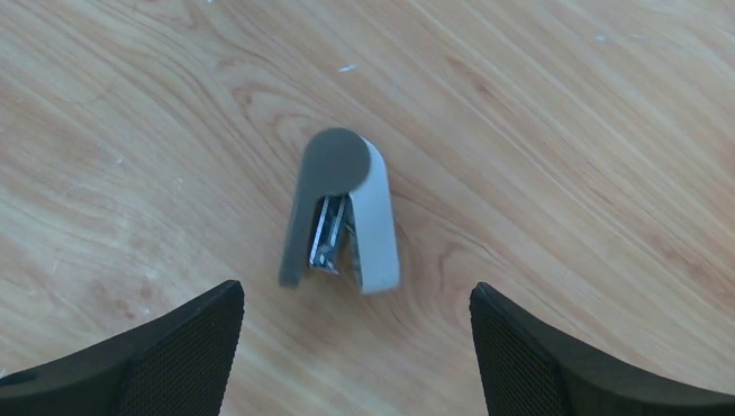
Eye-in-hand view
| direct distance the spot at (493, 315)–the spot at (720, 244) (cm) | 19.4 |
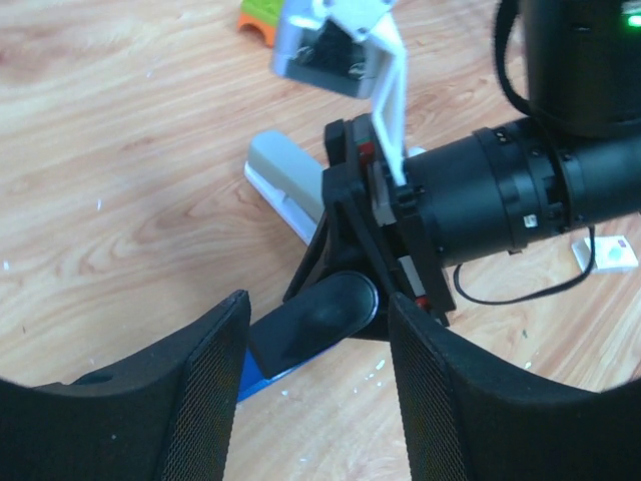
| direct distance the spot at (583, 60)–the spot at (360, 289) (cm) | 11.8 |
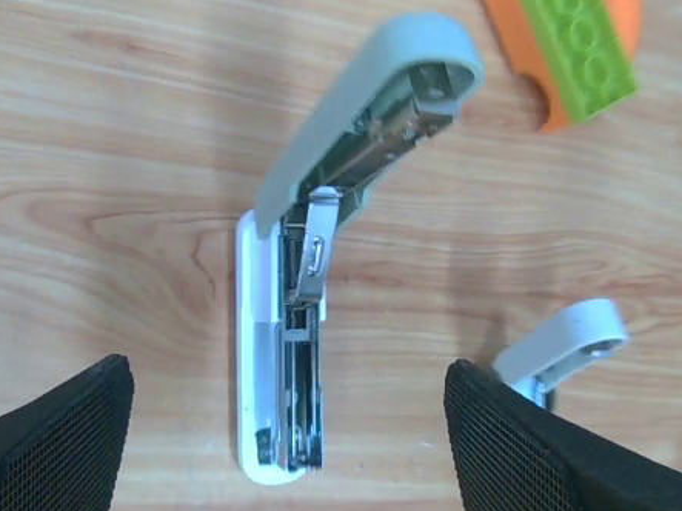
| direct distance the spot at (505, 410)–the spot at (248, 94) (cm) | 18.8 |
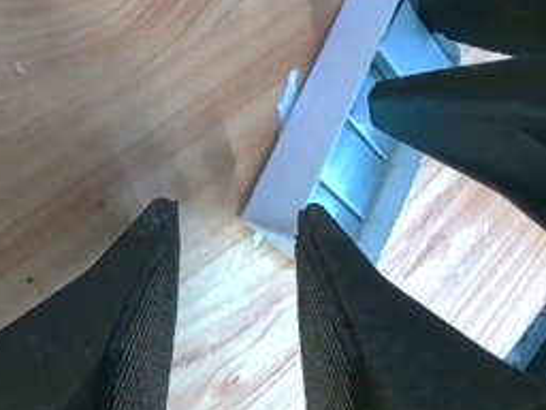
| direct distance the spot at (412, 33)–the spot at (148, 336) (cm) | 10.3 |
